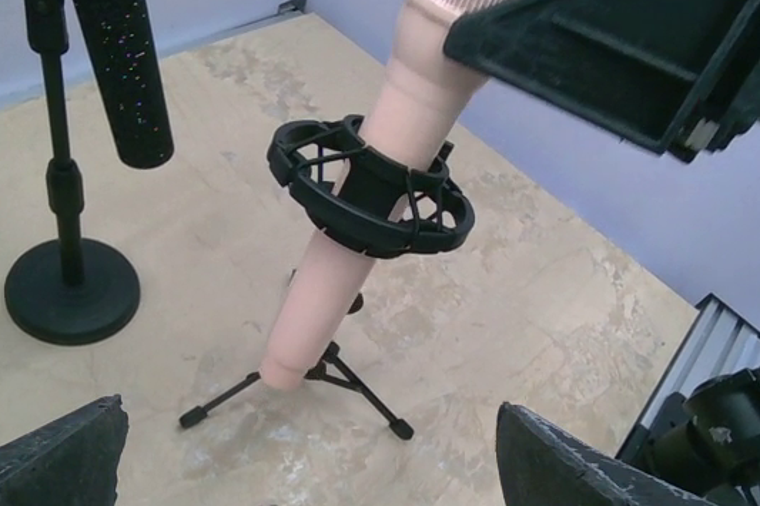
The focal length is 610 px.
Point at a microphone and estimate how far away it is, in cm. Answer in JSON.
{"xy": [110, 2], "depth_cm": 32.5}
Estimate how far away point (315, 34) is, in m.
0.900
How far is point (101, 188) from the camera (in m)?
0.619
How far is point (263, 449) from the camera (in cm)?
50.9
